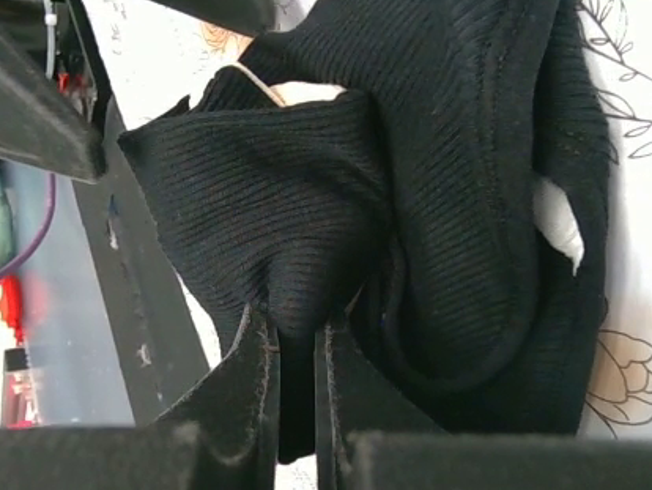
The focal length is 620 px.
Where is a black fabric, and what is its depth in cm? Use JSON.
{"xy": [394, 188], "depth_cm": 12.8}
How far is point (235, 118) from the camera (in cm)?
12.8
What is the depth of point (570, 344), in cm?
10.5
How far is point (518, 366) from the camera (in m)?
0.110
